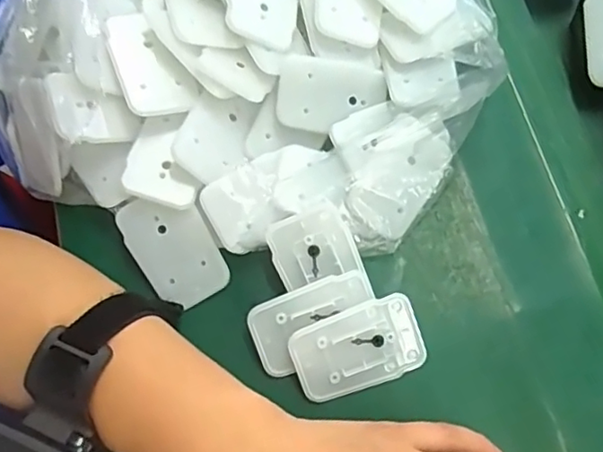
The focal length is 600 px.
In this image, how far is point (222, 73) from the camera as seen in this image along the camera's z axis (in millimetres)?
350

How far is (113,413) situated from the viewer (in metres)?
0.270

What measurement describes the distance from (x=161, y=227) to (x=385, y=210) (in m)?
0.129

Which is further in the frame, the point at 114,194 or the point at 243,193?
the point at 114,194

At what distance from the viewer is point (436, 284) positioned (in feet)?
1.140

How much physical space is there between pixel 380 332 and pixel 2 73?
0.920 ft

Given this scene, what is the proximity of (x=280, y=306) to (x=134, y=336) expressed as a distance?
3.11 inches

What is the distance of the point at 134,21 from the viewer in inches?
13.99

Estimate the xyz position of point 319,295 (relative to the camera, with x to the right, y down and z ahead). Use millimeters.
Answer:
(10, 38, 328)

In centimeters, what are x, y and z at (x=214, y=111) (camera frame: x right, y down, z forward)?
(-5.1, -6.7, 35.2)

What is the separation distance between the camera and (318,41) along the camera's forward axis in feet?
1.171

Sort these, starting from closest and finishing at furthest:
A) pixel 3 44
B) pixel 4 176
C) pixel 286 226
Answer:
pixel 286 226, pixel 3 44, pixel 4 176

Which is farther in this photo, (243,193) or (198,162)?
(198,162)

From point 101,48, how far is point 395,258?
0.204 m

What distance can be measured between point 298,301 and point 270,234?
0.132ft

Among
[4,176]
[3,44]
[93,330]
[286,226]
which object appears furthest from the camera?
[4,176]

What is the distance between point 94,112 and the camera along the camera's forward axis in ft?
1.124

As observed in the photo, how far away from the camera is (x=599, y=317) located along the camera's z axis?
0.340m

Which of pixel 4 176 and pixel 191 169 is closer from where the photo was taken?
pixel 191 169

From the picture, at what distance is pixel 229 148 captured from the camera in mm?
353

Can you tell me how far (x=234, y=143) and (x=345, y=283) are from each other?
10.5cm

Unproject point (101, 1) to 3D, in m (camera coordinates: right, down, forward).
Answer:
(-0.117, -0.131, 0.353)

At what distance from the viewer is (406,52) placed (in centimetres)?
36.5
